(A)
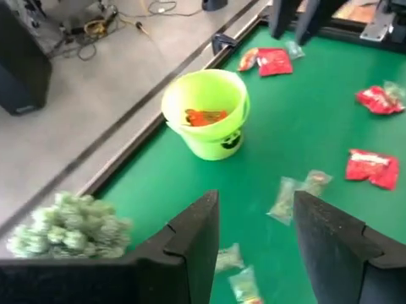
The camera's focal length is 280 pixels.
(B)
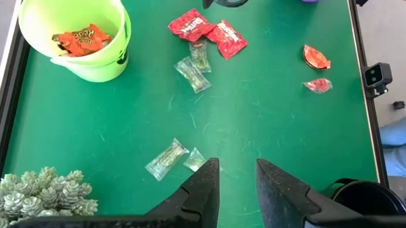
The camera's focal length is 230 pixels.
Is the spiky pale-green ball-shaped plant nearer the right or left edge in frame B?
left
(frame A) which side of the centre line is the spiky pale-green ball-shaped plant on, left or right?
left
